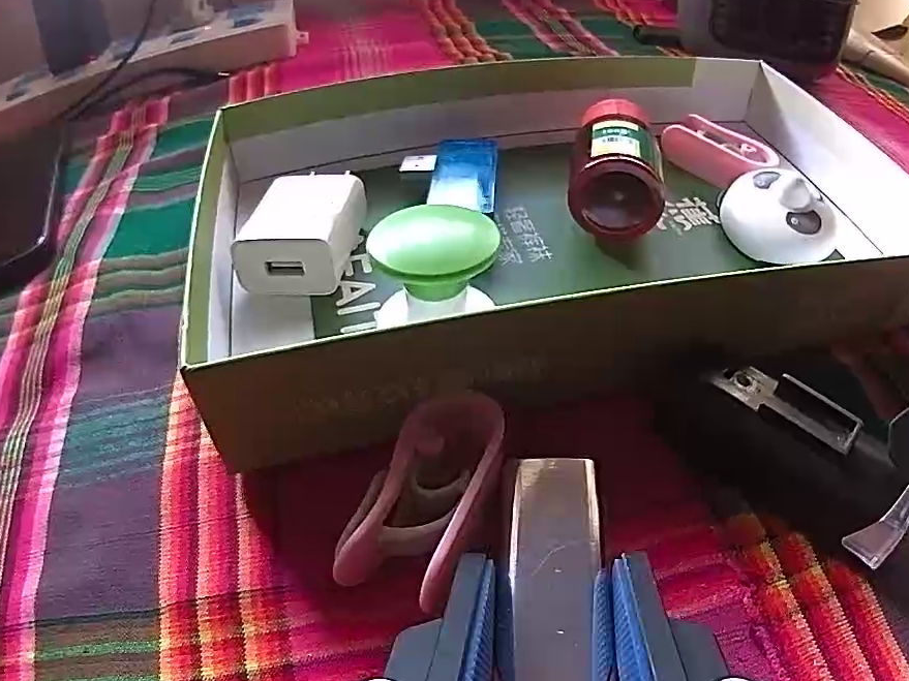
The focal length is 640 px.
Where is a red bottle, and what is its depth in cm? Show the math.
Pixel: (615, 174)
Opposite edges: (570, 174), (662, 174)
Size in the image = 662 - 570 = 92 px
Real size: about 2.9 cm
Depth = focal length * real size / size in the image = 640 * 2.9 / 92 = 20.2 cm
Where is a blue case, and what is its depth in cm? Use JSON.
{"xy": [464, 174], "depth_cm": 20.1}
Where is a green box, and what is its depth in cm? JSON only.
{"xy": [548, 371], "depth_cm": 14.9}
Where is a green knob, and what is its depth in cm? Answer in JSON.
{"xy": [434, 246], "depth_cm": 14.9}
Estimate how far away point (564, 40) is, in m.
0.364
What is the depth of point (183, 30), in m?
0.309
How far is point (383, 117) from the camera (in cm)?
22.6
